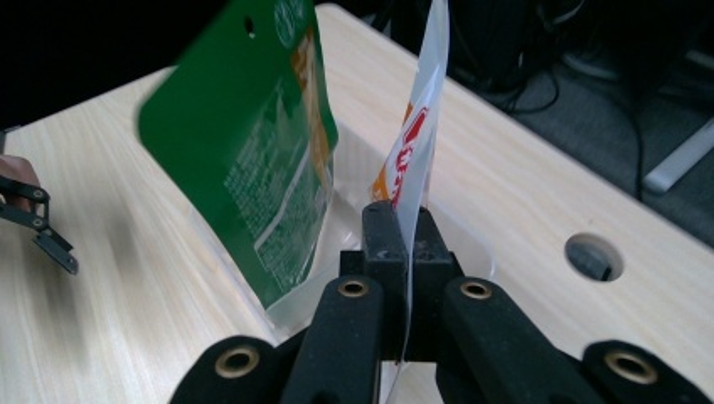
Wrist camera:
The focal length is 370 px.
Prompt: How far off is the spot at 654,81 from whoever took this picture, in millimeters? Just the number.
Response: 1099

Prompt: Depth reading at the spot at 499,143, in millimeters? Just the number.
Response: 413

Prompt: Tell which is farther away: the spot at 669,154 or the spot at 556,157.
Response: spot at 669,154

